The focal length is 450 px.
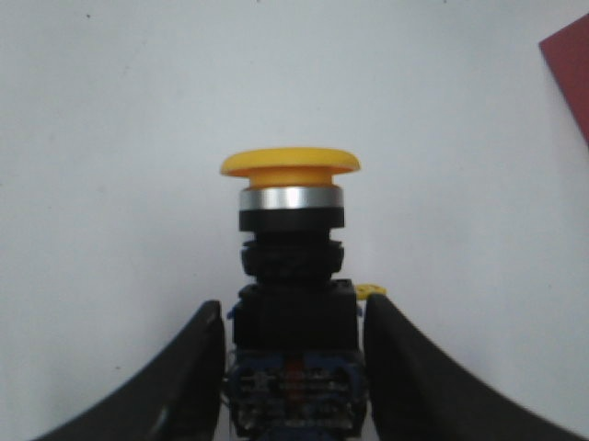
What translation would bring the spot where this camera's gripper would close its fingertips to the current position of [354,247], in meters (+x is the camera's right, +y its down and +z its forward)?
(0.022, -0.017, 0.065)

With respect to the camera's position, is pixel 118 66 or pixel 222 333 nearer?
pixel 222 333

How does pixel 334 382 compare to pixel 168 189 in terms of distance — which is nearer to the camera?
pixel 334 382

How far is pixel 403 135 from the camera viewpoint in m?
0.184

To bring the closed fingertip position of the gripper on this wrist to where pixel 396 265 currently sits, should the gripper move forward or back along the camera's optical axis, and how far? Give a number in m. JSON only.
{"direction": "forward", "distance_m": 0.066}

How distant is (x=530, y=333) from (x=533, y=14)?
5.21 inches

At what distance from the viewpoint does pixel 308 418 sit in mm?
95

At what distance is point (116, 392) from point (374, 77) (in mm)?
150

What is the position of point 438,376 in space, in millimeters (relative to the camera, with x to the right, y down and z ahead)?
(25, 28, 77)

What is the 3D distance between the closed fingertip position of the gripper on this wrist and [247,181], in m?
0.077

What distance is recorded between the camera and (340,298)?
10.4cm

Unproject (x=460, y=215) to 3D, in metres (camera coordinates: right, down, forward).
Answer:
(0.069, 0.002, 0.186)

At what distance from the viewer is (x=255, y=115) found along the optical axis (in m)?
0.179

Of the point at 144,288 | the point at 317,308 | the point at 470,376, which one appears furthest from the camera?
the point at 144,288

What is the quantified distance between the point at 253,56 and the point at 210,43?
0.057ft

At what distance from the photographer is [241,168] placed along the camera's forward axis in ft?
0.362

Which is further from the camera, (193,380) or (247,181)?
(247,181)

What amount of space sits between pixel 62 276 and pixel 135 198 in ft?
0.128

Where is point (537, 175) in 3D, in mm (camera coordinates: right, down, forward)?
(102, -14, 189)

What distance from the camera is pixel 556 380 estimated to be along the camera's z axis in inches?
7.42

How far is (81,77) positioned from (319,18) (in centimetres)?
9.5

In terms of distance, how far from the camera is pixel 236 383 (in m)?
0.076

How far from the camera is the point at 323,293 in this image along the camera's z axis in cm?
10.7

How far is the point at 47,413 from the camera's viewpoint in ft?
0.553

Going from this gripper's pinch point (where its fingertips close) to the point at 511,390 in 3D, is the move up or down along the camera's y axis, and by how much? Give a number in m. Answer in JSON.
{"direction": "down", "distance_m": 0.042}

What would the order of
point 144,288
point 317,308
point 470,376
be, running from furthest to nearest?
point 144,288
point 317,308
point 470,376

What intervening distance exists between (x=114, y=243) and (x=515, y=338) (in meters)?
0.164
